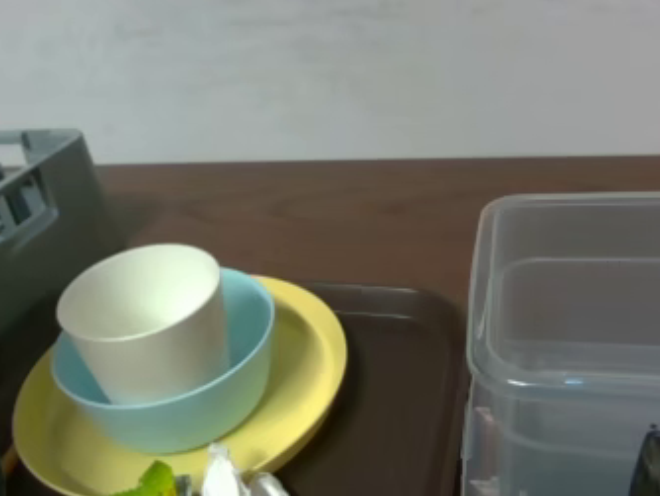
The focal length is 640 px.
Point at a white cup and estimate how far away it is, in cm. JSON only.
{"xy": [141, 313], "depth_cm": 32.1}
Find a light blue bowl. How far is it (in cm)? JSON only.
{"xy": [176, 423], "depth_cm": 30.4}
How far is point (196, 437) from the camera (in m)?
0.315
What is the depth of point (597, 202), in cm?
29.1
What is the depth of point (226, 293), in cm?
36.8
